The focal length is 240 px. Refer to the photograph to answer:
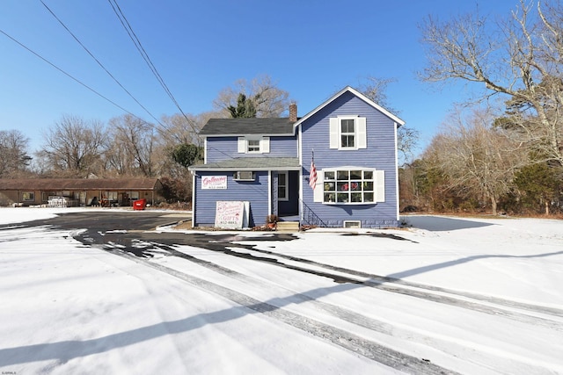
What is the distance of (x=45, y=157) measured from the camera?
138ft

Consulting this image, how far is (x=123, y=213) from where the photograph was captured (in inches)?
855

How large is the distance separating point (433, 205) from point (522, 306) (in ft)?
79.9

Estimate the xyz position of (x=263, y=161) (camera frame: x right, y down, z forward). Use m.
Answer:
(-1.01, -1.48, 13.27)

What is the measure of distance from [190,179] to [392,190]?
27476mm

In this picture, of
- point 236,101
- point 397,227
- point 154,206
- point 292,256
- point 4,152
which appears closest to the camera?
point 292,256

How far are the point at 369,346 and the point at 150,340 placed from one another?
2.44 m

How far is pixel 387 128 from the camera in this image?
12.5 m

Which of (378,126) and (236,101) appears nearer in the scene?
(378,126)

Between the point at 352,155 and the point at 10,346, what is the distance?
1244 cm

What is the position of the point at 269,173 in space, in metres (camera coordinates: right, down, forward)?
(-0.61, -0.73, 12.27)

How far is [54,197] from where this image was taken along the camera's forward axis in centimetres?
3003

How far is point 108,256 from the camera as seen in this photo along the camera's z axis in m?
6.60

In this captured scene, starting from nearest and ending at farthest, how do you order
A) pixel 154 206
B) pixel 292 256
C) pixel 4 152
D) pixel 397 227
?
1. pixel 292 256
2. pixel 397 227
3. pixel 154 206
4. pixel 4 152

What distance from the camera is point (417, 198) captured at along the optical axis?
2753 centimetres

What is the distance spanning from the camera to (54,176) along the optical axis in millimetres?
38281

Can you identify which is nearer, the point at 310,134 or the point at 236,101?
the point at 310,134

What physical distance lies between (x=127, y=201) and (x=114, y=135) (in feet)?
60.9

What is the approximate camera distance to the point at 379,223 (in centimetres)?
1212

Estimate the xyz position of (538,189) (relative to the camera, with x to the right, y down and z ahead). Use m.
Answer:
(21.51, 0.15, 19.81)

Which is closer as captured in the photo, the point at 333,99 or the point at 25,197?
the point at 333,99

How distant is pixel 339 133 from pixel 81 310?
11.9 m

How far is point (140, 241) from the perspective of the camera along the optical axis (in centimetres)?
889
